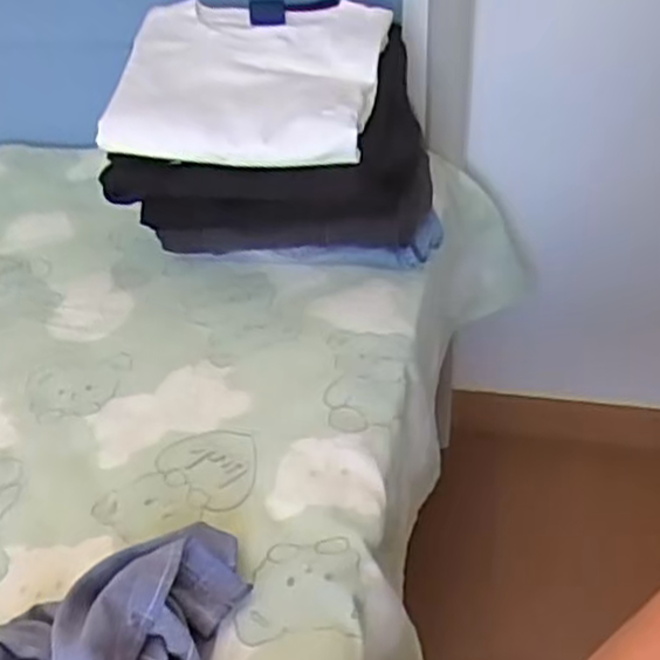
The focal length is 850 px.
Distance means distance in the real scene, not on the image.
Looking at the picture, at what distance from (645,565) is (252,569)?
1.26 meters

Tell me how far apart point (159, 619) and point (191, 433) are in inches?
8.88

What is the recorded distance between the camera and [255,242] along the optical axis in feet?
3.00

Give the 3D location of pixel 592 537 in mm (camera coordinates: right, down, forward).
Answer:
(498, 395, 1624)

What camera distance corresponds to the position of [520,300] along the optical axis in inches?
48.53

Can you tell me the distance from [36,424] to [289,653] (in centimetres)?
34.0

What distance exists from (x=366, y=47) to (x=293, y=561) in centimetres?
55.7

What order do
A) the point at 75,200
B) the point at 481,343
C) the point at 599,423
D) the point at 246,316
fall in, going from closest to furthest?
the point at 246,316
the point at 75,200
the point at 481,343
the point at 599,423

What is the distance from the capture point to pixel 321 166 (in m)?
0.84

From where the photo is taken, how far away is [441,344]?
1223mm

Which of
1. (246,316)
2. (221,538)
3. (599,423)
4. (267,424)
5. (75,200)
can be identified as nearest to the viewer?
(221,538)

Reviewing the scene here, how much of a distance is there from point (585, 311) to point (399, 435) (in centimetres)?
61.8

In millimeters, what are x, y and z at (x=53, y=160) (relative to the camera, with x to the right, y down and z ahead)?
(-403, -246, 1226)

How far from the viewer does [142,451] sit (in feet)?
2.36

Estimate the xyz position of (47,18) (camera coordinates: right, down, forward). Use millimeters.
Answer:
(-395, -434, 1188)

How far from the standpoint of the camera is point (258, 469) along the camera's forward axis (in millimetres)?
688

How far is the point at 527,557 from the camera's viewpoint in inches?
65.52

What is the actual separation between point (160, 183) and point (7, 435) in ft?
0.97

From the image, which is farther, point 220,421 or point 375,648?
point 220,421

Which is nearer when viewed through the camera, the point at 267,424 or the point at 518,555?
the point at 267,424

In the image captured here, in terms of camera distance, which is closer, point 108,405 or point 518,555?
point 108,405

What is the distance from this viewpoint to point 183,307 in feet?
2.89

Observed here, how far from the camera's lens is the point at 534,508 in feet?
5.25
